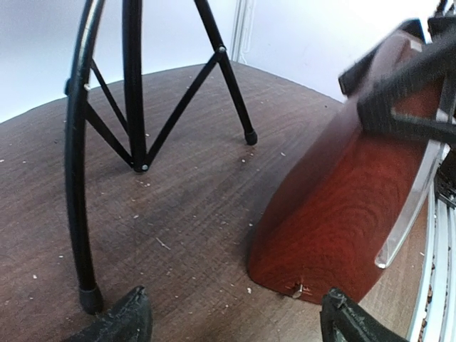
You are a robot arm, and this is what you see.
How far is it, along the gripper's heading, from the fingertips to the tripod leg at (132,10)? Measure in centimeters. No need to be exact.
Roughly 14 centimeters
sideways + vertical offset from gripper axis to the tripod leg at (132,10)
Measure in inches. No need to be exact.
3 inches to the left, 6 inches up
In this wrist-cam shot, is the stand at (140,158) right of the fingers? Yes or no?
No
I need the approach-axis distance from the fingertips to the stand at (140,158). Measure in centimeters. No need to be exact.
Roughly 18 centimeters
